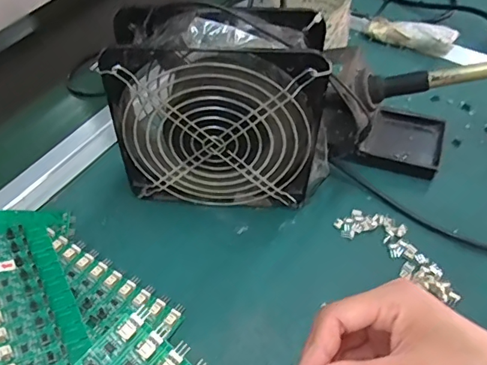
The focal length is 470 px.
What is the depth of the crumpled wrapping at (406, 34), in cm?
52.2
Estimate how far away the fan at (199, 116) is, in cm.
35.9
